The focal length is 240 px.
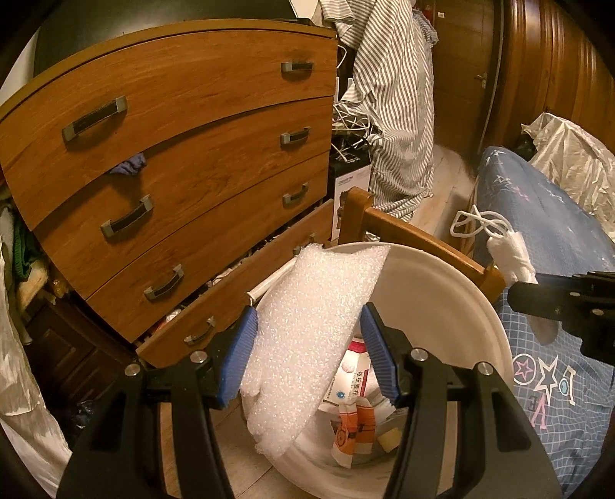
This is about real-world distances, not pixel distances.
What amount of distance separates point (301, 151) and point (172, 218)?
36.4cm

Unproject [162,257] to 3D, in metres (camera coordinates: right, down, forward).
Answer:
(-0.286, 0.004, 0.390)

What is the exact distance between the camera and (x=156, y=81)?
0.694 feet

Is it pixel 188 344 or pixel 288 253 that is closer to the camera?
pixel 188 344

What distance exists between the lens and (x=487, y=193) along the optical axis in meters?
0.520

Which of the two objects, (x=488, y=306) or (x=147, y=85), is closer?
(x=488, y=306)

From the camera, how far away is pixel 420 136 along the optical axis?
1078mm

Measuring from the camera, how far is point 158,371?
0.063m

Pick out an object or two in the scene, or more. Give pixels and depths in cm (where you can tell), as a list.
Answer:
- floor [442, 200]: 125.0 cm
- orange-and-white wrapper [353, 430]: 18.9 cm
- wooden dresser [183, 126]: 29.7 cm
- blue grid-pattern sheet [558, 237]
- white bucket [452, 303]: 21.2 cm
- striped grey-and-white shirt [397, 106]: 86.1 cm

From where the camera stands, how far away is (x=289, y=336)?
0.325ft

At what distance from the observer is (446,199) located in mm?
1252

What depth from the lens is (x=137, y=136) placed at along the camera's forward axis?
0.241 metres

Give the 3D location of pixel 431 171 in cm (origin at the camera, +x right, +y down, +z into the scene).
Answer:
(74.9, -51.8, 126.3)

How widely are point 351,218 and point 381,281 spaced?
9.9cm

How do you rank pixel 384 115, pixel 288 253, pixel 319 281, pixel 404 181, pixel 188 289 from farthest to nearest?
pixel 404 181 → pixel 384 115 → pixel 288 253 → pixel 188 289 → pixel 319 281

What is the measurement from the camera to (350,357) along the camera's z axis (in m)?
0.294

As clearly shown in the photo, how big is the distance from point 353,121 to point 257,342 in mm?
827

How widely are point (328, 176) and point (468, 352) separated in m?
0.679
